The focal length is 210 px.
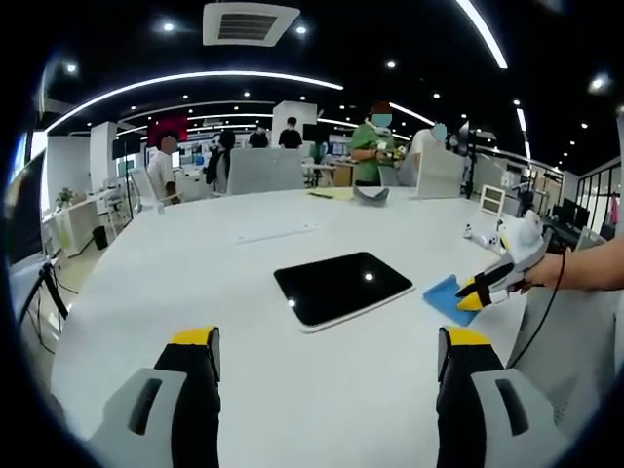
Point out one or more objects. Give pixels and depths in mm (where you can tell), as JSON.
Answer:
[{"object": "mirror", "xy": [342, 285]}, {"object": "cloth", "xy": [447, 294], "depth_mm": 324}]

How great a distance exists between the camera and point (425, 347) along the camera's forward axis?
0.24 m

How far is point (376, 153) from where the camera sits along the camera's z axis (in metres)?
1.53

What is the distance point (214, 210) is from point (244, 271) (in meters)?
0.52

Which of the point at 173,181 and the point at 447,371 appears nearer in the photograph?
the point at 447,371

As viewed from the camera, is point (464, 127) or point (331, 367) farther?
point (464, 127)

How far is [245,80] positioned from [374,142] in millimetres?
4401

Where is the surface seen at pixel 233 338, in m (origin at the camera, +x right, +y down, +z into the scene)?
(-0.123, 0.137, 0.240)

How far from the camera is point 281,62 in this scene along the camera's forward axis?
3.03 metres

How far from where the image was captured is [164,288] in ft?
1.01

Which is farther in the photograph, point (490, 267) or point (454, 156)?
point (454, 156)

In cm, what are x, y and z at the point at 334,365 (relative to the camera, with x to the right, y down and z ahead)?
(1.4, 15.4, 21.9)

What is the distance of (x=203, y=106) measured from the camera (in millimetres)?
4650

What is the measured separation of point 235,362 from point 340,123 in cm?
668.4

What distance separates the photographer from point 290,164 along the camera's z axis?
1202mm

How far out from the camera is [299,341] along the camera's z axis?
0.25 metres

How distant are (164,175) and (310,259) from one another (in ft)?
5.79

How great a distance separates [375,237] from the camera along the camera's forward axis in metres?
0.59
